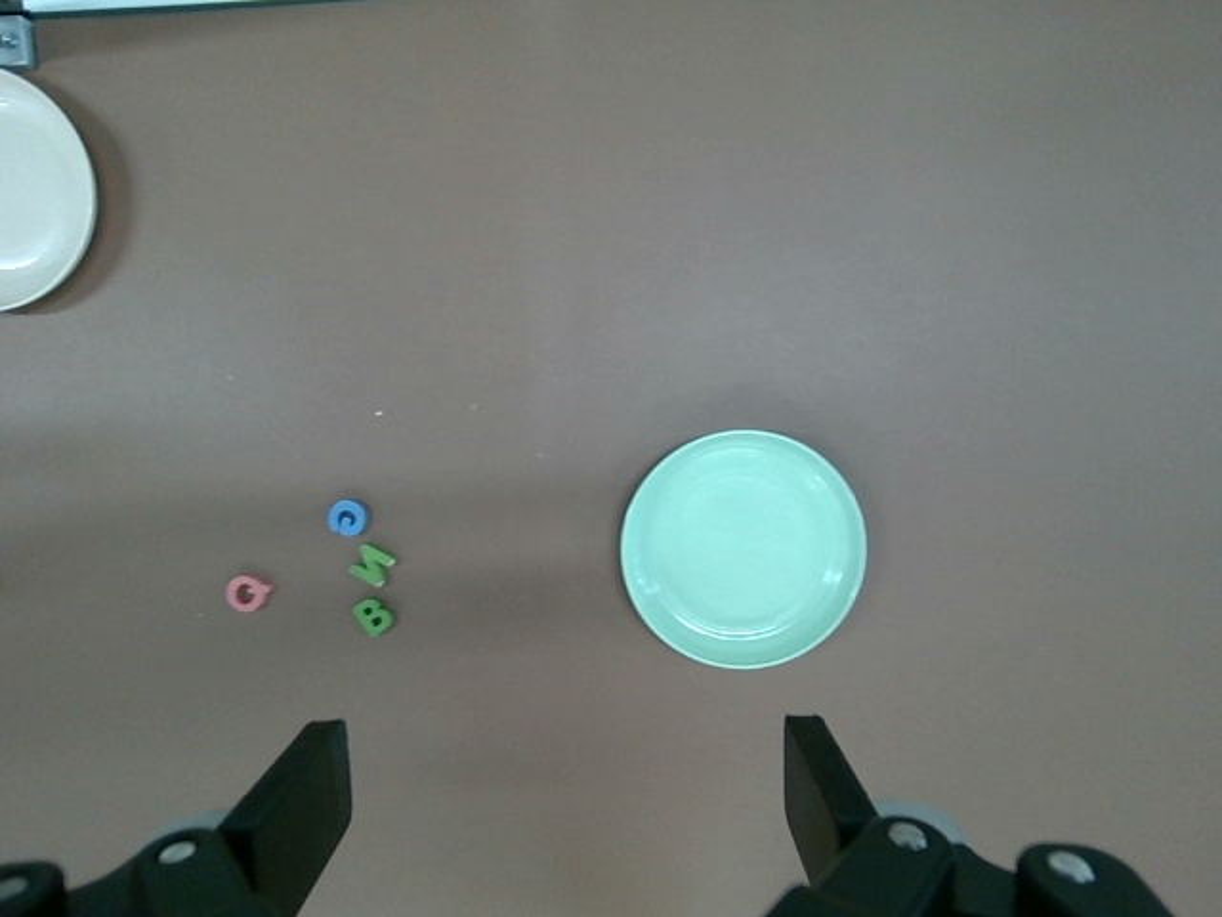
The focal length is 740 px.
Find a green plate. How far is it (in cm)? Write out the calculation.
Location: (743, 547)
Edges: (619, 550), (867, 550)
Size in the image = 867 - 619 = 248 px
Actual size ≈ 20.1 cm
Distance = focal length · actual size / size in the image = 740 · 20.1 / 248 = 60.0 cm
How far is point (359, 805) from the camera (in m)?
0.660
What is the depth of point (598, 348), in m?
0.618
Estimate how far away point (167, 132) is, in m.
0.618
